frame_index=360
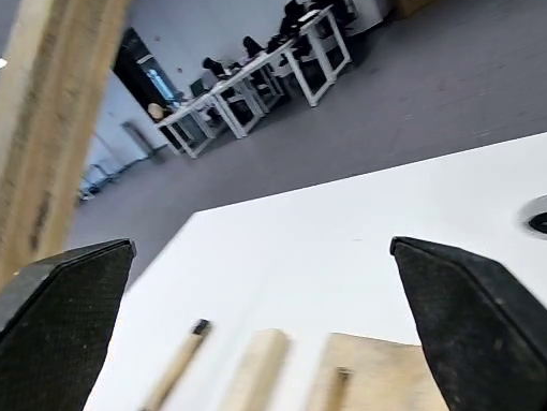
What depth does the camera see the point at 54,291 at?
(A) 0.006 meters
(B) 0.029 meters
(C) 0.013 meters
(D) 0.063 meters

(D) 0.063 meters

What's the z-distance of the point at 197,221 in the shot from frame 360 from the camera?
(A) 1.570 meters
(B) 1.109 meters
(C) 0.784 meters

(C) 0.784 meters

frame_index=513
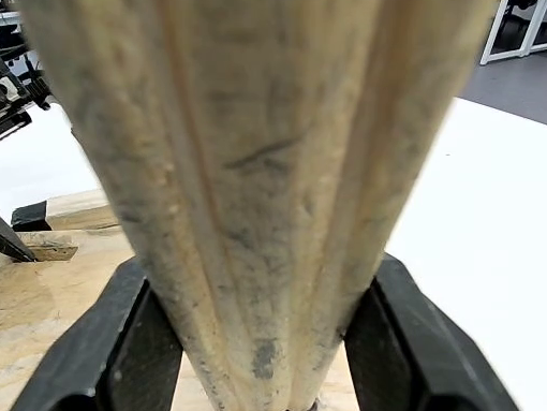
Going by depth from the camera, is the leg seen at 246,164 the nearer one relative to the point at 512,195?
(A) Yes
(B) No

(A) Yes

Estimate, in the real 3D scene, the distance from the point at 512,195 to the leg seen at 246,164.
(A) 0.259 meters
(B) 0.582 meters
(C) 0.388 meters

(A) 0.259 meters

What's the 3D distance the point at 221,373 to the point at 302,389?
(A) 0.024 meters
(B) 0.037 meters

(A) 0.024 meters

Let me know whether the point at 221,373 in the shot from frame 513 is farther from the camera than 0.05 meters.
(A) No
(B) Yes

(B) Yes

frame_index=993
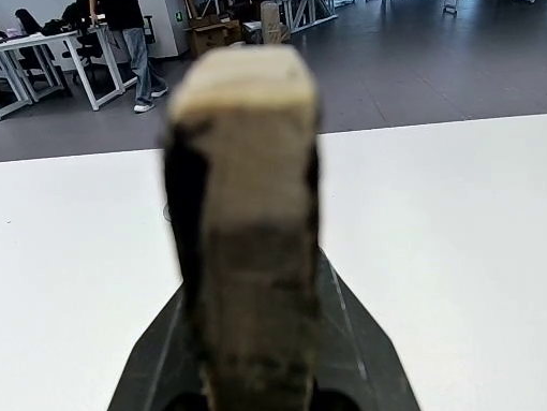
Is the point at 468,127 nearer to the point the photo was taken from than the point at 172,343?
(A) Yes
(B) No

(B) No

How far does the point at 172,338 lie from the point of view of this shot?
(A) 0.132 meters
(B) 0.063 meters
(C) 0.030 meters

(B) 0.063 meters

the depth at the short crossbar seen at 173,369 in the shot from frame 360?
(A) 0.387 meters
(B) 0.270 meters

(A) 0.387 meters

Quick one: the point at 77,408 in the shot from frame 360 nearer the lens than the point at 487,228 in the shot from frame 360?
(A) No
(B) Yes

(B) Yes

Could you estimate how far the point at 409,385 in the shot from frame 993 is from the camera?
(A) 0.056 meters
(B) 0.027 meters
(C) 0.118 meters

(A) 0.056 meters

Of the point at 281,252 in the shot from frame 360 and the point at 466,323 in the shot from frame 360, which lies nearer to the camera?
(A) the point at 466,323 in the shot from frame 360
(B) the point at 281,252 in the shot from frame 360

(A) the point at 466,323 in the shot from frame 360

